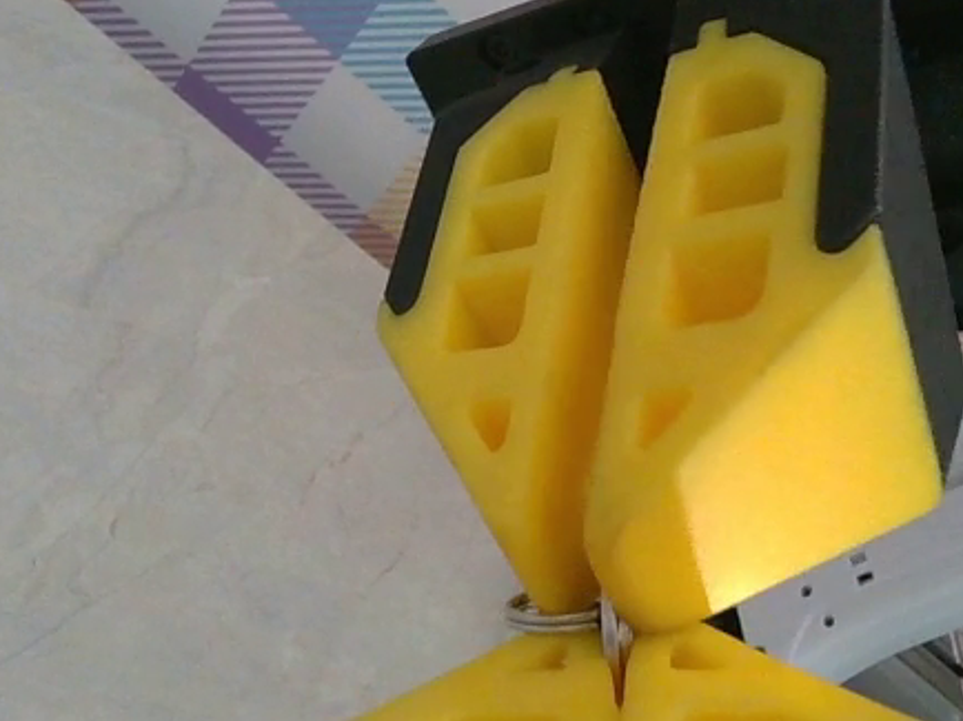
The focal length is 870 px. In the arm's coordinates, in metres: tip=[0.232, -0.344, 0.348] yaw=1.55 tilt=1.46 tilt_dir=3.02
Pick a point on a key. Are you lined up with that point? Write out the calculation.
Key: at (609, 633)
Going straight down, the gripper lands at: (620, 663)
Gap right in the picture ~ -0.009 m
Gap up in the picture ~ -0.005 m, ignoring height (the point only appears above the landing spot because of the viewpoint)
Picture right, in the arm's axes = (cos(yaw), sin(yaw)) = (cos(1.55), sin(1.55)) = (0.021, 1.000)
Picture up, in the arm's axes = (-sin(yaw), cos(yaw)) = (-1.000, 0.021)
Move = gap right * picture right + gap up * picture up = -0.009 * (0.021, 1.000) + (-0.005) * (-1.000, 0.021) = (0.005, -0.009) m
New position = tip + move = (0.232, -0.344) + (0.005, -0.009) = (0.237, -0.353) m
Distance to move = sqrt(0.005**2 + (-0.009)**2) = 0.010 m
Lined up (within 0.02 m)? 0.010 < 0.02, so yes
